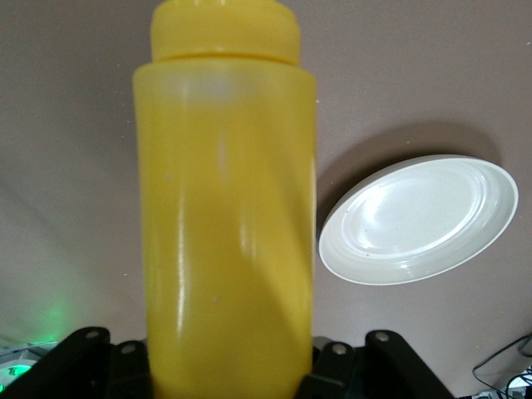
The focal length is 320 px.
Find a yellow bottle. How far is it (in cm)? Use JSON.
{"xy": [224, 208], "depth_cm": 6.9}
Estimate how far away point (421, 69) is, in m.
0.235
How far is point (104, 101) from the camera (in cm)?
23.5
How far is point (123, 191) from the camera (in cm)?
29.7
